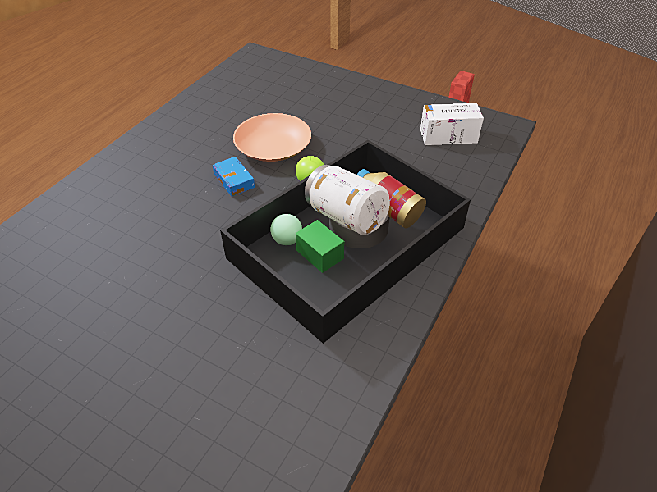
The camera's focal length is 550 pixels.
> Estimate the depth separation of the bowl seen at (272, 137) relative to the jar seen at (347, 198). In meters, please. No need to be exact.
Just about 0.35 metres.
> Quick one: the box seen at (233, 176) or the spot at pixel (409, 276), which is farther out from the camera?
The box seen at (233, 176) lies farther out.
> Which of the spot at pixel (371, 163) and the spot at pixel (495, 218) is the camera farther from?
The spot at pixel (495, 218) is deeper.
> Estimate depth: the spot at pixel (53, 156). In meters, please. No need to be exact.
Close to 2.36 metres.
